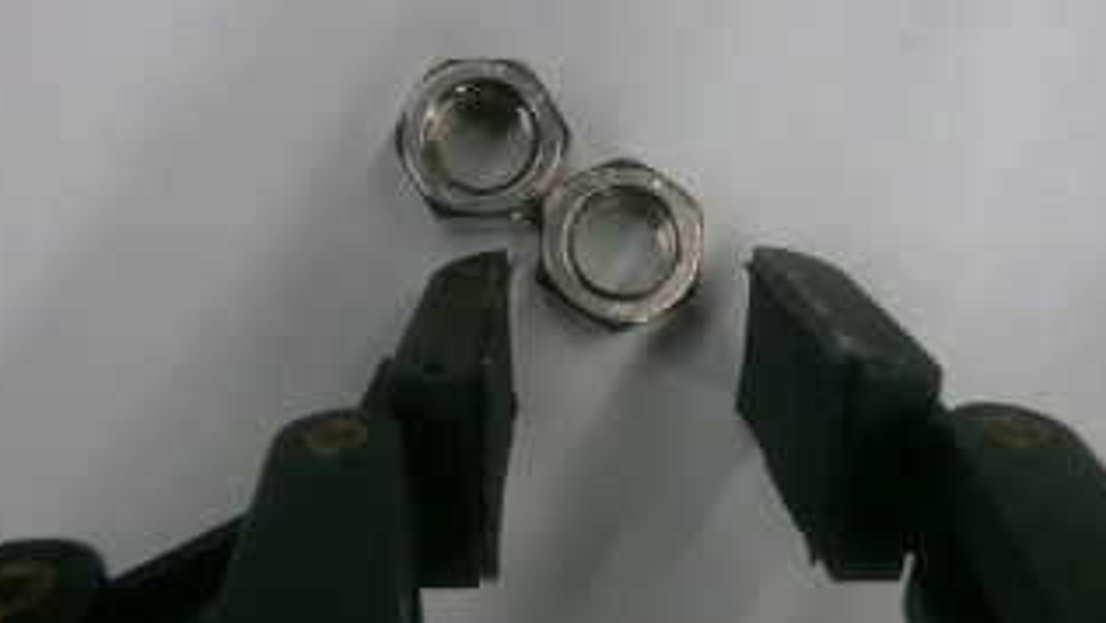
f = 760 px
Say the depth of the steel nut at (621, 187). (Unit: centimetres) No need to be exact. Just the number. 10
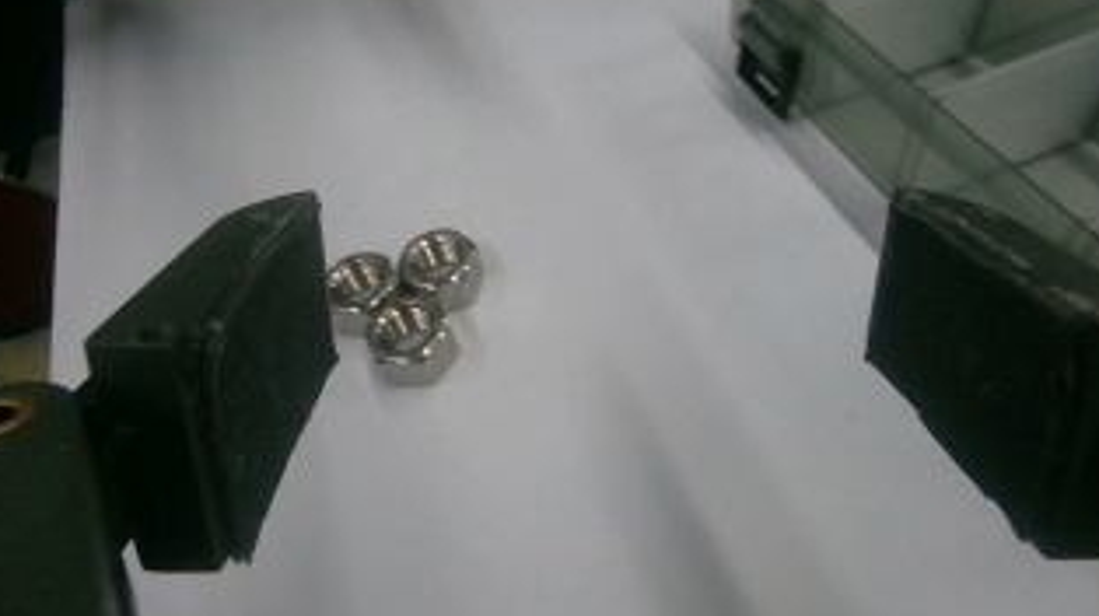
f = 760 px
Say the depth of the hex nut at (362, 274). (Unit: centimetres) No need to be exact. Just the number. 21
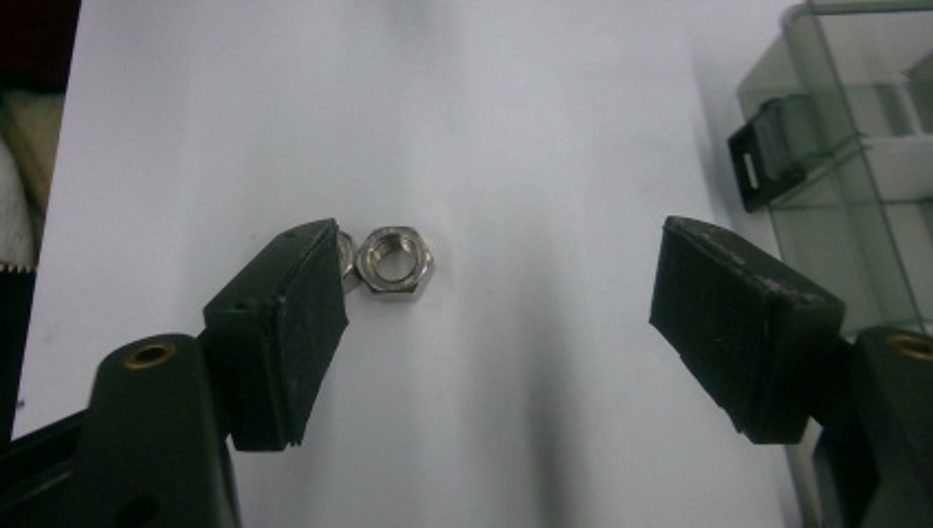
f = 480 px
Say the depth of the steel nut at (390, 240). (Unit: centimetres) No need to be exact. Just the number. 15
